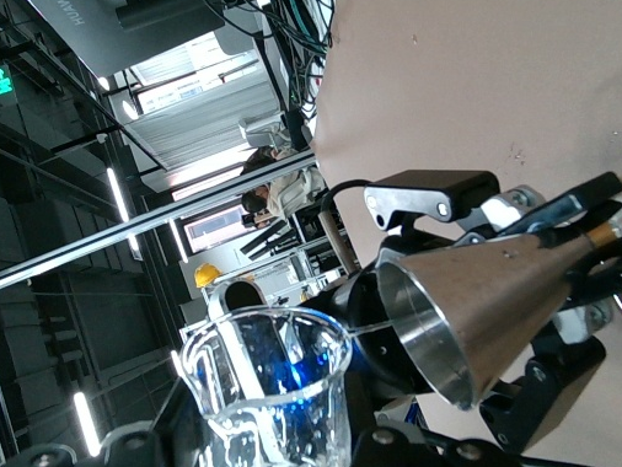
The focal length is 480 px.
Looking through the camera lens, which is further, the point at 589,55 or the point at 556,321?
the point at 589,55

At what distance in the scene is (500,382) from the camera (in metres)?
0.201

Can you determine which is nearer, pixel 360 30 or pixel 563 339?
pixel 563 339

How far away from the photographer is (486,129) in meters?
0.420

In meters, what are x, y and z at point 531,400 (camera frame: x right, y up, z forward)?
(0.079, -0.059, 0.172)

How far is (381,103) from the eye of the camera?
2.165 feet

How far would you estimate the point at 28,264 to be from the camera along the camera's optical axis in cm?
133.3

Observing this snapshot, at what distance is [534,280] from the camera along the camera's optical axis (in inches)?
5.15

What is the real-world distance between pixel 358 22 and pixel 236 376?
574mm

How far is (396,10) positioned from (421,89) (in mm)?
87

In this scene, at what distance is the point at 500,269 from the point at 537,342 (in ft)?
0.174

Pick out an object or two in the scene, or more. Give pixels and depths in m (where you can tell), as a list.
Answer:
- wet beaker [271,414]
- cup [487,290]: 0.124 m

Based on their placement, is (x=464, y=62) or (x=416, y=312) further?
(x=464, y=62)

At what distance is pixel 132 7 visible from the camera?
31.14 inches

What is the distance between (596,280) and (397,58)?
46.1 centimetres

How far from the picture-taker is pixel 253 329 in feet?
0.534

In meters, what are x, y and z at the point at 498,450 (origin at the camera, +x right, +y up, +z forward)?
(0.043, -0.050, 0.110)

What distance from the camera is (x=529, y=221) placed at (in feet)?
0.491
